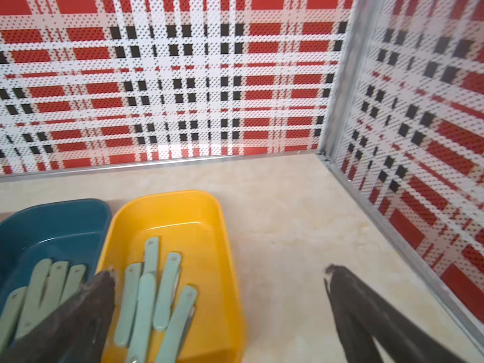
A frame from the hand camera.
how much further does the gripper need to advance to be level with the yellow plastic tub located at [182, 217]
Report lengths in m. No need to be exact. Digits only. 0.26
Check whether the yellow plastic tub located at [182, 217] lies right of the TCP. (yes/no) no
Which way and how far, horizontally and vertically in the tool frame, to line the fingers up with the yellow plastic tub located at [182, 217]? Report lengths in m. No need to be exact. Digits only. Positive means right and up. (-0.07, -0.18)
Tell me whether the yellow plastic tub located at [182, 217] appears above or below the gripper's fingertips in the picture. above
